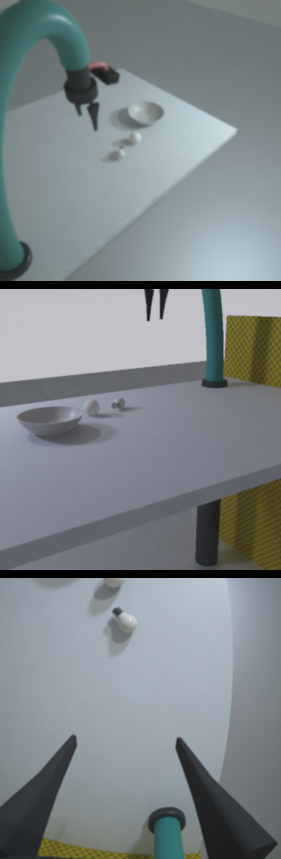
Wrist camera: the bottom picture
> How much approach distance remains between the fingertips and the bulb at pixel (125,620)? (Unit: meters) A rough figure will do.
0.22m
